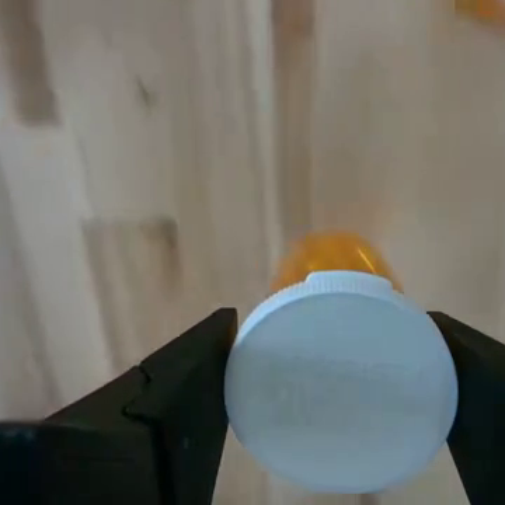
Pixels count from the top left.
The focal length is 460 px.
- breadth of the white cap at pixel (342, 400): 4 cm
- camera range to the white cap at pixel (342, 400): 8 cm
